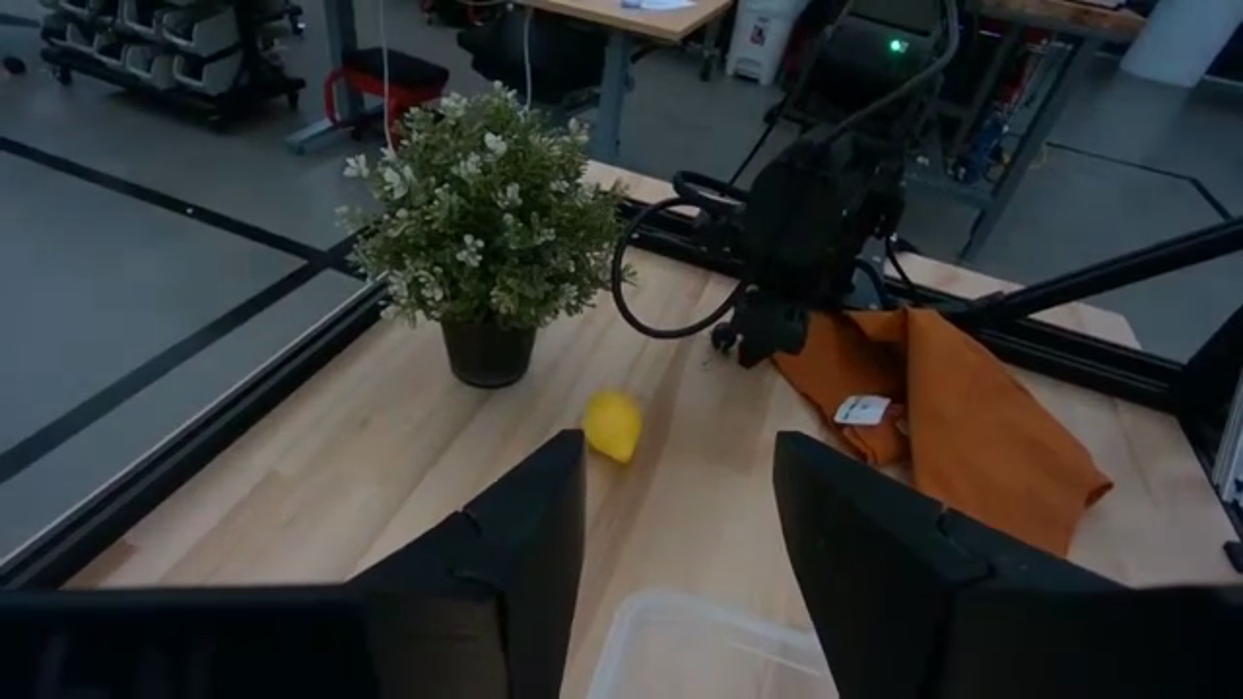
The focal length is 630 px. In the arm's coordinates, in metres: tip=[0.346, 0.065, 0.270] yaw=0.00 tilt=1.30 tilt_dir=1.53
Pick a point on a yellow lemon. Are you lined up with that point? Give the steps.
Yellow lemon: pixel (610, 420)
Going straight down, the gripper lands: below the picture
Gap right in the picture ≈ 0.014 m
Gap up in the picture ≈ 0.269 m
Picture right, in the arm's axes = (cos(yaw), sin(yaw)) = (cos(0.00), sin(0.00)) = (1.000, 0.000)
Picture up, in the arm's axes = (-sin(yaw), cos(yaw)) = (0.000, 1.000)
Move = gap right * picture right + gap up * picture up = 0.014 * (1.000, 0.000) + 0.269 * (0.000, 1.000) = (0.014, 0.269) m
New position = tip + move = (0.346, 0.065) + (0.014, 0.269) = (0.360, 0.334) m
Distance to move = sqrt(0.014^2 + 0.269^2) = 0.269 m
Lined up (within 0.02 m)? 0.269 >= 0.02, so no
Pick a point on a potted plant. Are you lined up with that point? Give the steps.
Potted plant: pixel (486, 243)
Going straight down, the gripper lands: below the picture
Gap right in the picture ≈ -0.083 m
Gap up in the picture ≈ 0.282 m
Picture right, in the arm's axes = (cos(yaw), sin(yaw)) = (cos(0.00), sin(0.00)) = (1.000, 0.000)
Picture up, in the arm's axes = (-sin(yaw), cos(yaw)) = (0.000, 1.000)
Move = gap right * picture right + gap up * picture up = -0.083 * (1.000, 0.000) + 0.282 * (0.000, 1.000) = (-0.083, 0.282) m
New position = tip + move = (0.346, 0.065) + (-0.083, 0.282) = (0.263, 0.347) m
Distance to move = sqrt((-0.083)^2 + 0.282^2) = 0.294 m
Lined up (within 0.02 m)? 0.294 >= 0.02, so no
